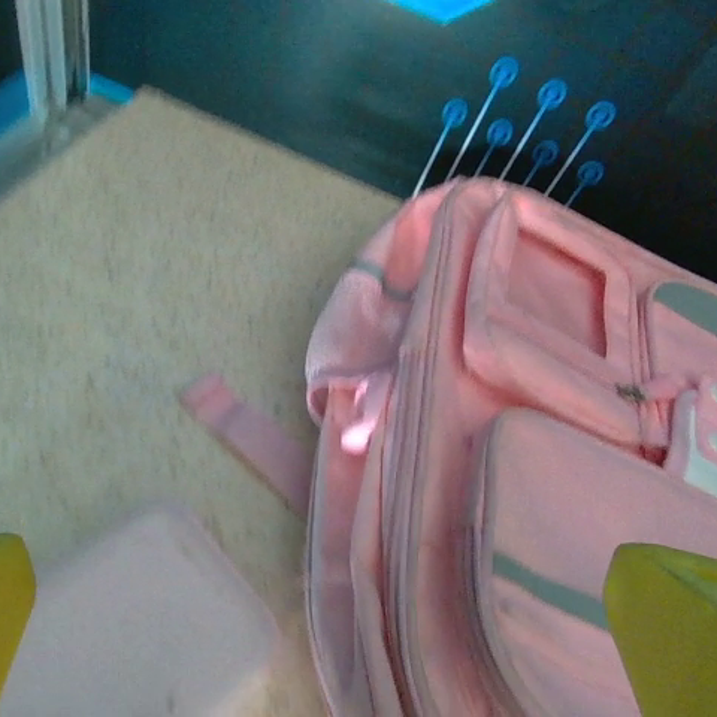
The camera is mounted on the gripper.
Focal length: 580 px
Query: What distance is the pale pink pencil case at (130, 620) from the robot's fingertips?
Result: 0.16m
